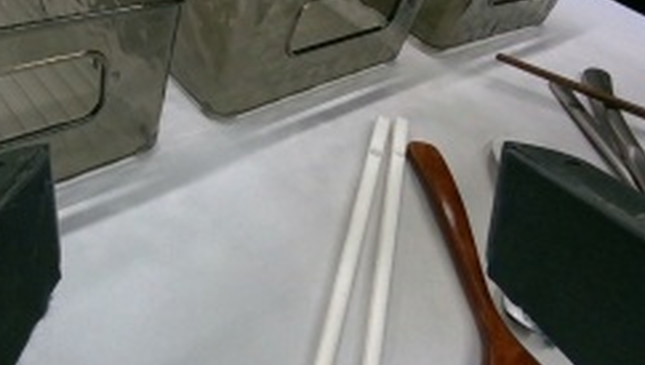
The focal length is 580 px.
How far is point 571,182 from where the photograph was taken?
0.09 metres

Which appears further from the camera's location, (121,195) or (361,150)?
(361,150)

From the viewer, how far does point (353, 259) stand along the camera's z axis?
23.8cm

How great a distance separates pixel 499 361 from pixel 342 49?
0.558ft

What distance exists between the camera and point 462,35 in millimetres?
394

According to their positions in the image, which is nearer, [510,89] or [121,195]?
[121,195]

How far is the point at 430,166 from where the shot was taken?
0.29m

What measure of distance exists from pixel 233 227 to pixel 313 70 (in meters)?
0.11

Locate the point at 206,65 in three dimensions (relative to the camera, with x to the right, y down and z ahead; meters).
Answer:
(-0.054, -0.054, 0.261)

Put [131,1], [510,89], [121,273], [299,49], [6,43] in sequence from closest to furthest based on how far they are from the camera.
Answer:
1. [6,43]
2. [121,273]
3. [131,1]
4. [299,49]
5. [510,89]

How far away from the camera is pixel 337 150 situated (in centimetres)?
28.8

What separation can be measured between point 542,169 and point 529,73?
338 mm

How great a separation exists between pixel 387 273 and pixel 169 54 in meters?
0.12

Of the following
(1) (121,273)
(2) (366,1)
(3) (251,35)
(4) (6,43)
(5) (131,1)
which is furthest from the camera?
(2) (366,1)

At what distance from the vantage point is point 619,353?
0.275 feet

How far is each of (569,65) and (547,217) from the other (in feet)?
1.25

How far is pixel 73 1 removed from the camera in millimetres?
261

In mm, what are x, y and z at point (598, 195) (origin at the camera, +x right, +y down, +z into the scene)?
(37, 2, 87)

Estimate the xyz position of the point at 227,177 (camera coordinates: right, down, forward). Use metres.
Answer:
(-0.042, -0.002, 0.251)

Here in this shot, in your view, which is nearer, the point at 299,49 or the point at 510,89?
the point at 299,49

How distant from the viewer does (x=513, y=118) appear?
358mm

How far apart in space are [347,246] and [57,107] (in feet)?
0.46

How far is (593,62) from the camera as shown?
17.71 inches
